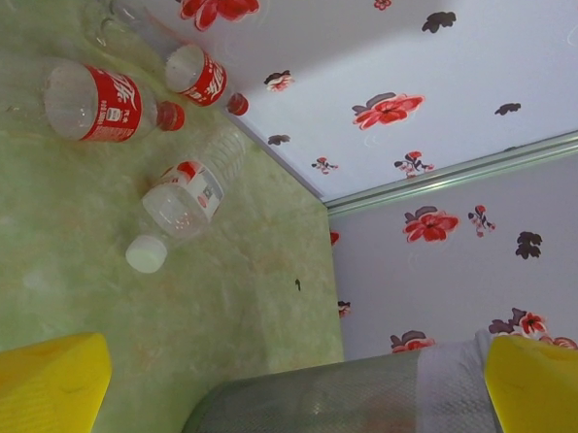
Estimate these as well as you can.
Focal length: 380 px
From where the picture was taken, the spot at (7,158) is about 28 centimeters away.
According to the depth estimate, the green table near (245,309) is 51 centimeters from the camera.
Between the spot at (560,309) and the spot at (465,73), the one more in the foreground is the spot at (465,73).
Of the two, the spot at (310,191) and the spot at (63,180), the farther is the spot at (310,191).
